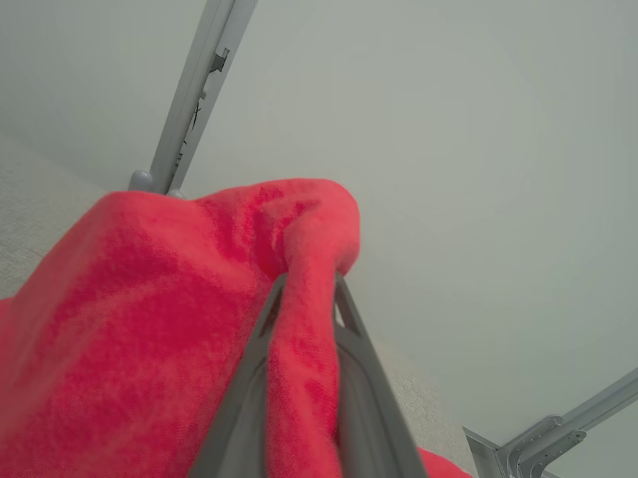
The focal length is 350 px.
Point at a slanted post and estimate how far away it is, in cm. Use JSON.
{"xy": [201, 83], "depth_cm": 57.4}
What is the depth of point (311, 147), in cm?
58.7
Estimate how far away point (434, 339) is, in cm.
71.2
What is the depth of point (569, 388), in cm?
71.7
